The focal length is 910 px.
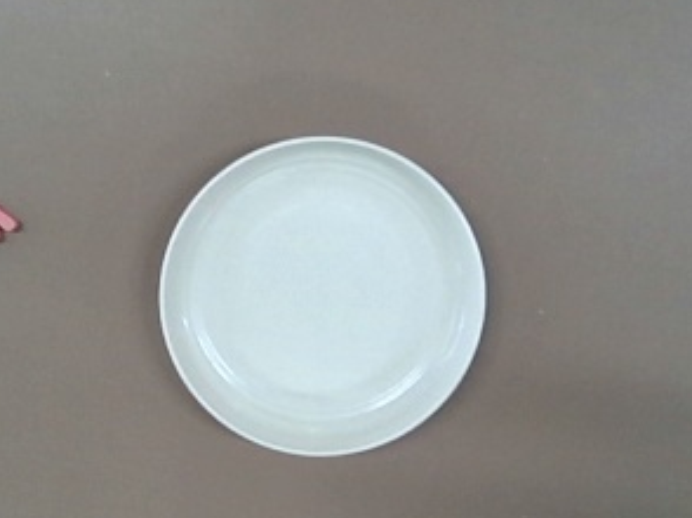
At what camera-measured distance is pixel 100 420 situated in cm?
58.5

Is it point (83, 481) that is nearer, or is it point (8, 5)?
point (8, 5)

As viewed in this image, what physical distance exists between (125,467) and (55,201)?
18.0 centimetres

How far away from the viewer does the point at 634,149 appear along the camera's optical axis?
1.879ft

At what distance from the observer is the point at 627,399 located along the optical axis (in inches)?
23.47

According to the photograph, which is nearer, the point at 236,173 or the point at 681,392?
the point at 236,173

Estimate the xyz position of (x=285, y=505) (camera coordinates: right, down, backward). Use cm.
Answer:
(-4.0, 16.4, -59.8)

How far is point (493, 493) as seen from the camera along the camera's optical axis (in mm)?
602

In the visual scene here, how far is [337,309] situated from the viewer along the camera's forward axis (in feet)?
1.89

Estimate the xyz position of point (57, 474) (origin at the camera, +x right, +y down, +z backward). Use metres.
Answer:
(-0.192, 0.144, -0.589)

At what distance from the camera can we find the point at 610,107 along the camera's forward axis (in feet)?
1.86

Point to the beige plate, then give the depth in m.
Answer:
(323, 293), 0.574 m

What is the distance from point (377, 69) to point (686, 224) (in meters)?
0.21

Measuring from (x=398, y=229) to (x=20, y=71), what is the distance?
0.821 ft

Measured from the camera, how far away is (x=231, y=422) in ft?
1.86

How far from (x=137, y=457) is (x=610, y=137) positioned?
14.30 inches

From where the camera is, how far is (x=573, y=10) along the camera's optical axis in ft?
1.83
